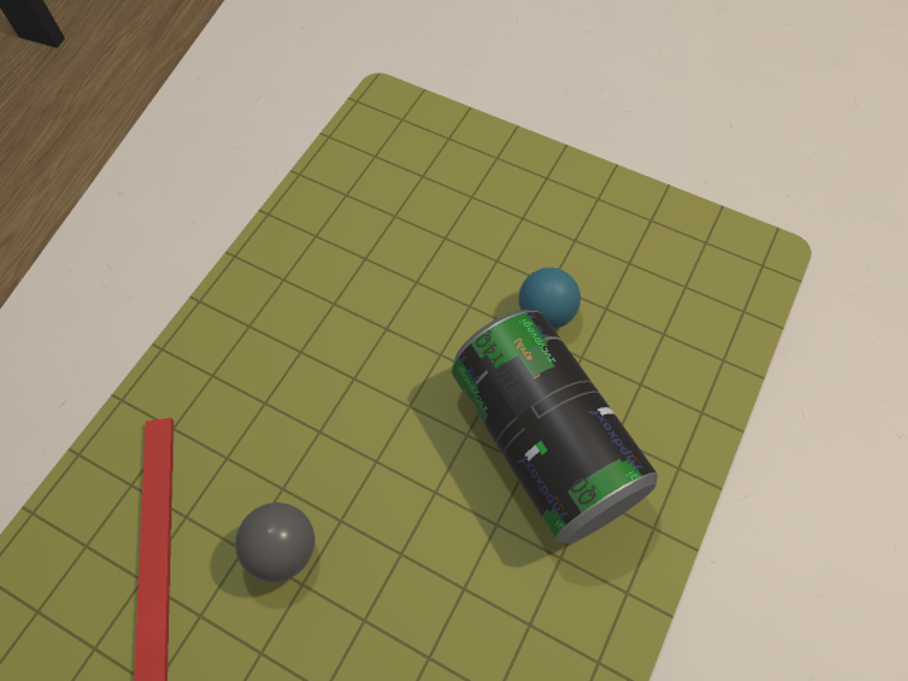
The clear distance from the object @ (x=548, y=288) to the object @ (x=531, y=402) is 0.7 centimeters.
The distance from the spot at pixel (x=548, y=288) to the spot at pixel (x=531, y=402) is 9.1 centimeters.
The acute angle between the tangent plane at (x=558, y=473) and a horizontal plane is 37 deg.
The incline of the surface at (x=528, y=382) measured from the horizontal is 12 deg.
